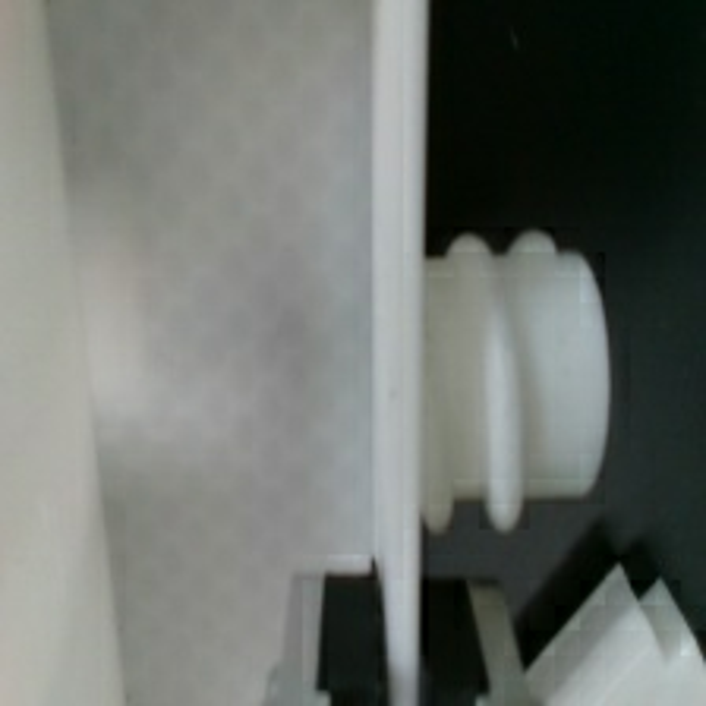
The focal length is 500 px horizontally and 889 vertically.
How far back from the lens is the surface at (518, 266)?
From the viewpoint of this photo, the surface at (518, 266) is 6.8 cm away.
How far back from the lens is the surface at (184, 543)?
From the viewpoint of this photo, the surface at (184, 543) is 11.7 cm away.
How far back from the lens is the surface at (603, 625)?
From the viewpoint of this photo, the surface at (603, 625) is 10.7 cm away.
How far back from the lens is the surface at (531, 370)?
From the viewpoint of this photo, the surface at (531, 370) is 6.6 cm away.
